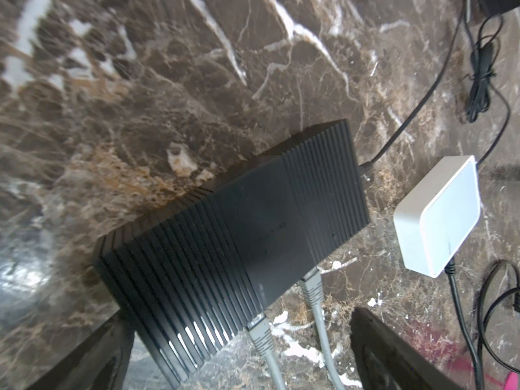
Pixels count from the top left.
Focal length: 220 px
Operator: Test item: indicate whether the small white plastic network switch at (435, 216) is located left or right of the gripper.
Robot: Right.
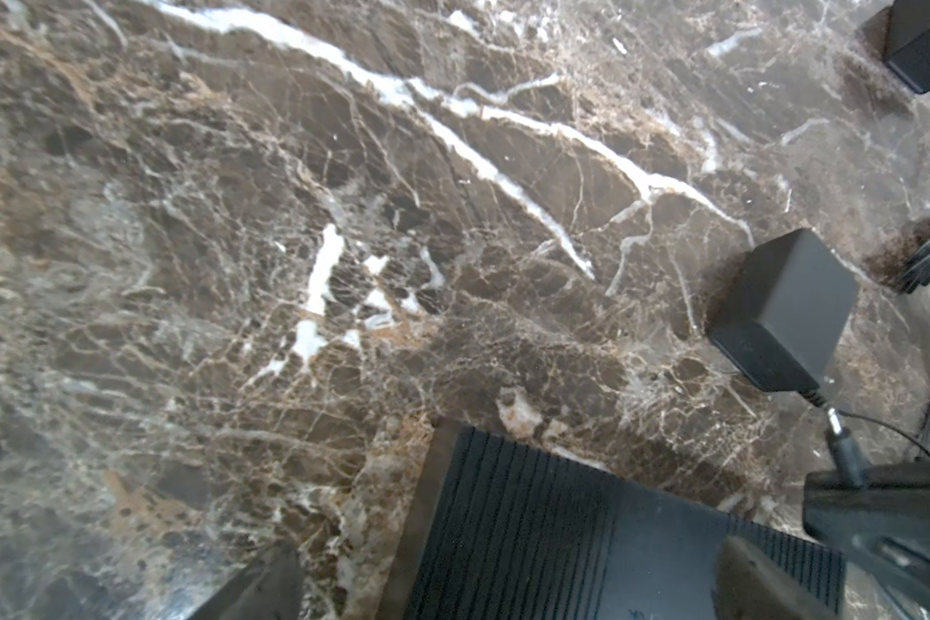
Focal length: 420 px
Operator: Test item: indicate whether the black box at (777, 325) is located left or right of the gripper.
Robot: Right.
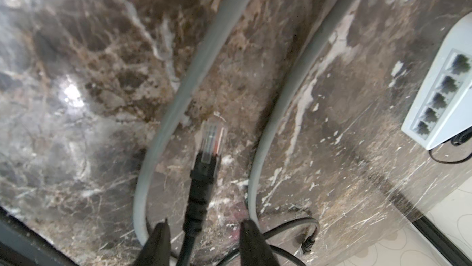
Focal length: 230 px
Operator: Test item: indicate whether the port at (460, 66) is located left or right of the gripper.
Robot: Right.
